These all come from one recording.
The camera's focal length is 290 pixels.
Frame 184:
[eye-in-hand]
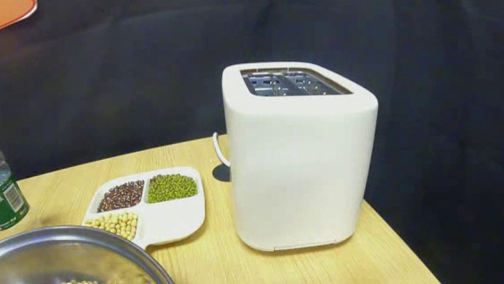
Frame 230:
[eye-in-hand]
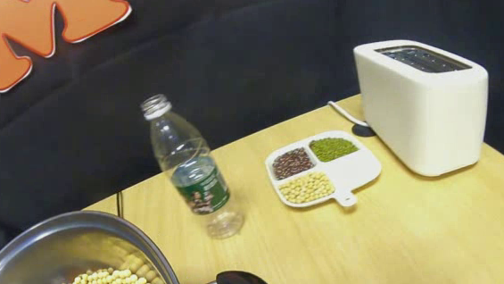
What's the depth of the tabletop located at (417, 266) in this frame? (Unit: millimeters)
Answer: Seen from the camera, the tabletop located at (417, 266) lies at a depth of 227 mm.
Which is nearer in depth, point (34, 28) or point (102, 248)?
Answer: Of point (34, 28) and point (102, 248), the camera is closer to point (102, 248).
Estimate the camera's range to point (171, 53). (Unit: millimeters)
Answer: From where the picture was taken, point (171, 53) is about 536 mm away.
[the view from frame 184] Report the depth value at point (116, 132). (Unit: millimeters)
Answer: Seen from the camera, point (116, 132) lies at a depth of 528 mm.
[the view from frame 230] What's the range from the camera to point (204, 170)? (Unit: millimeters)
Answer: The depth of point (204, 170) is 304 mm.
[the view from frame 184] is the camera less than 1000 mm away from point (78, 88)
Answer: Yep.
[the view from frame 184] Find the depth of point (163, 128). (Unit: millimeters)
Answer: From where the picture was taken, point (163, 128) is about 561 mm away.
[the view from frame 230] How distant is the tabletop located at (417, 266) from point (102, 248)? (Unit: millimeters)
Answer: The distance separating point (102, 248) and the tabletop located at (417, 266) is roughly 288 mm.
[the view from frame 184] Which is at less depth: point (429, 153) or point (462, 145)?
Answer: Checking point (429, 153) against point (462, 145), the one with less depth is point (462, 145).
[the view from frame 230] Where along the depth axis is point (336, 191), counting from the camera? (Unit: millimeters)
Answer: The camera depth at point (336, 191) is 348 mm.
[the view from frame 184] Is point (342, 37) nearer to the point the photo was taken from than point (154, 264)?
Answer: Nope.
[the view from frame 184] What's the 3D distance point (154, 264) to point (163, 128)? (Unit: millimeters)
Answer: As the crow flies, point (154, 264) to point (163, 128) is 440 mm.
